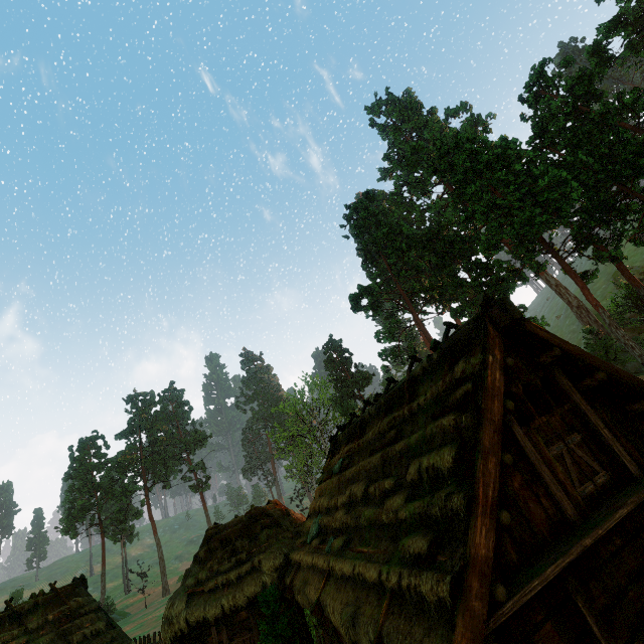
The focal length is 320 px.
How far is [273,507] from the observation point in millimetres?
18281

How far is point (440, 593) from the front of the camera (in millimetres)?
4309

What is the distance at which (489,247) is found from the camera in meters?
29.4

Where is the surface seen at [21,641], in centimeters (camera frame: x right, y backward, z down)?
(-1338, -1434, 1423)

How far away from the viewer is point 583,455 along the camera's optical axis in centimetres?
636

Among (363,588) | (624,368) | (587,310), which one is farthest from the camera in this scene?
(587,310)

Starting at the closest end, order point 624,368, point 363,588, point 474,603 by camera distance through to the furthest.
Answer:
point 474,603
point 363,588
point 624,368

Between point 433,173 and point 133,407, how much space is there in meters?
67.6

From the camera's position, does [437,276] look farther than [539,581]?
Yes

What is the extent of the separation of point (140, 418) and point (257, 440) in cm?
2758

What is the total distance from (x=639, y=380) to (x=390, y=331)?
32389 mm

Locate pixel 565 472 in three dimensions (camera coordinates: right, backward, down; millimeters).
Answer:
(4581, -6070, 2836)

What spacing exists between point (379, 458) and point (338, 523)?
2.80 m

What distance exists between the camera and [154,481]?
6300 cm

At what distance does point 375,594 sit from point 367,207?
43727mm

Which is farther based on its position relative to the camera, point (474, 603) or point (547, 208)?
point (547, 208)

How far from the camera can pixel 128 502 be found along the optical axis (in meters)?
54.7

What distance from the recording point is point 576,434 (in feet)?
21.6

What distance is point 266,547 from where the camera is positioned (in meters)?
15.1

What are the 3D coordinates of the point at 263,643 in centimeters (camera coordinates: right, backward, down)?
(-203, -1109, 1107)

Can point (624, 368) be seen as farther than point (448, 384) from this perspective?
Yes

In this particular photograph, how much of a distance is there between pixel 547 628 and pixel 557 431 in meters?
3.39

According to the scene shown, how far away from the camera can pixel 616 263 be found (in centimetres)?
2802
